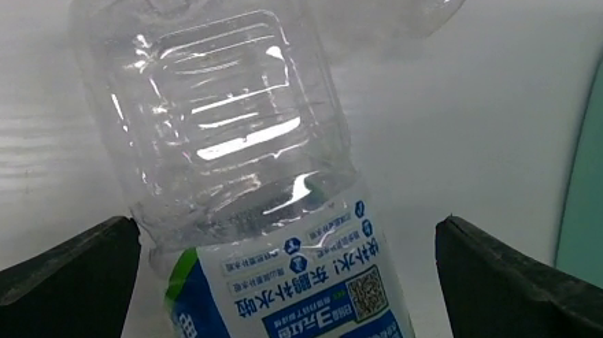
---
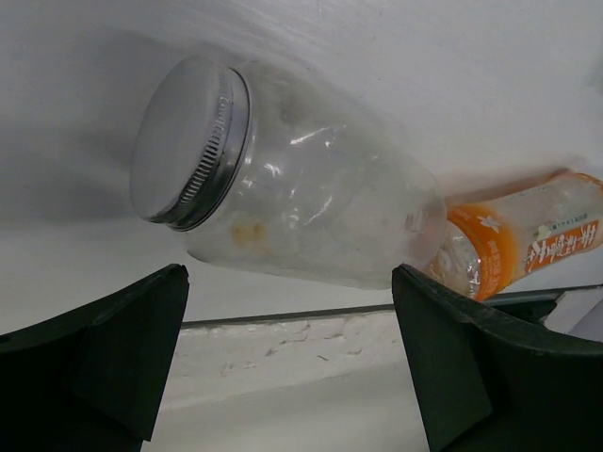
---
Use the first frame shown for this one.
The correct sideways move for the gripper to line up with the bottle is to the left.
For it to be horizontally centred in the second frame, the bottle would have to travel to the left.
